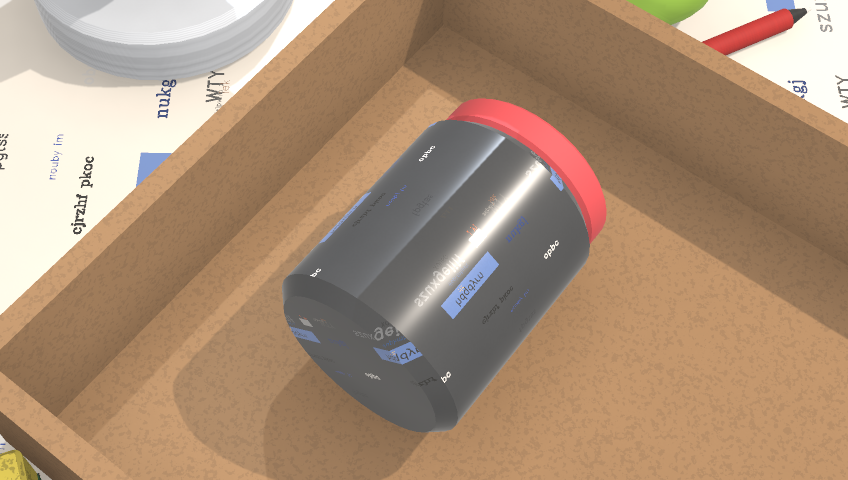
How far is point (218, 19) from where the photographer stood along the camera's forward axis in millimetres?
572

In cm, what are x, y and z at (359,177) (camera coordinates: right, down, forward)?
(-3.0, -2.9, 56.4)

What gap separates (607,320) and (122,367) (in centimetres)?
21.1

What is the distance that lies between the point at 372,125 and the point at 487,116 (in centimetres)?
10.9

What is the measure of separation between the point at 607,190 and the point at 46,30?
295mm

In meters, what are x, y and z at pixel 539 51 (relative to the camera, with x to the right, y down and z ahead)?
(0.055, -0.091, 0.576)

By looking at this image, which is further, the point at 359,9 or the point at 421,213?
the point at 359,9

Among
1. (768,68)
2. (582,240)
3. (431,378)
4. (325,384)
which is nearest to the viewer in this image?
(431,378)

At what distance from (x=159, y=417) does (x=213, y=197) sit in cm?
9.5

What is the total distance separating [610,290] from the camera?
536 millimetres

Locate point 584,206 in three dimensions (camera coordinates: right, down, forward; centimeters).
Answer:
(6.4, -1.3, 48.2)

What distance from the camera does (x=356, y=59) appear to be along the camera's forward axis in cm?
55.1

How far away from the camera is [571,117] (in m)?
0.58

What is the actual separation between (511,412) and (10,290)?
22.9cm

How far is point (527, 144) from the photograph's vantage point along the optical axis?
0.47m

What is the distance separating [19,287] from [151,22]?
0.14m

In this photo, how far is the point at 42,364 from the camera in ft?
1.54

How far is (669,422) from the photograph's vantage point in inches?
19.85

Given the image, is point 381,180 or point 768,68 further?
point 768,68

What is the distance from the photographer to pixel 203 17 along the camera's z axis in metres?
0.57

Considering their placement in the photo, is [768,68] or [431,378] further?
[768,68]

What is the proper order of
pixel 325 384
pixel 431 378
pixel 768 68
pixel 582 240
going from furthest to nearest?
pixel 768 68 → pixel 325 384 → pixel 582 240 → pixel 431 378

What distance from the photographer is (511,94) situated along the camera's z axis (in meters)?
0.59
